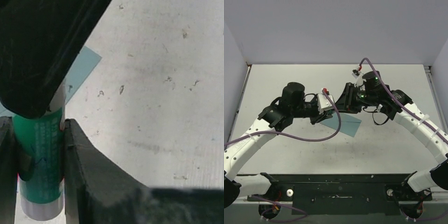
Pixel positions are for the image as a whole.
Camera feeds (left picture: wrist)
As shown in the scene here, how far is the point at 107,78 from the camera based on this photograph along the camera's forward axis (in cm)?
39.9

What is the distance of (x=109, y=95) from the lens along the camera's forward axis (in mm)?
396

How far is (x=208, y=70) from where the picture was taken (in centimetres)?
39.8

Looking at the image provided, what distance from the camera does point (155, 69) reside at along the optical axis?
39.9 centimetres

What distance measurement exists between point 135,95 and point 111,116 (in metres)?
0.037

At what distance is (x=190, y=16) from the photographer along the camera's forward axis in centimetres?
40.7

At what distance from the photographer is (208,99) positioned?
0.393 metres

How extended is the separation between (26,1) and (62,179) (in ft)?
0.256

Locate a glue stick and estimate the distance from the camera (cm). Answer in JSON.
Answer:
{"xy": [40, 166], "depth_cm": 12.3}

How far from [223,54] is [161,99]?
85mm

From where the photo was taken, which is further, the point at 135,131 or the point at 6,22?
the point at 135,131

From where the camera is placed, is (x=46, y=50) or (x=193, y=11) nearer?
(x=46, y=50)

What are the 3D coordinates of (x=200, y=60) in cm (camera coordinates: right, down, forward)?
(9.7, -5.8, 39.9)

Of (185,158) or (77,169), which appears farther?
(185,158)

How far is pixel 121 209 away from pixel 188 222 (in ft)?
0.035

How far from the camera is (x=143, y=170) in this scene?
384 millimetres

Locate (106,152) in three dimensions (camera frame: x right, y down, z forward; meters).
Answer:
(-0.008, 0.045, 0.387)

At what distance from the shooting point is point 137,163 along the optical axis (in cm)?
38.5
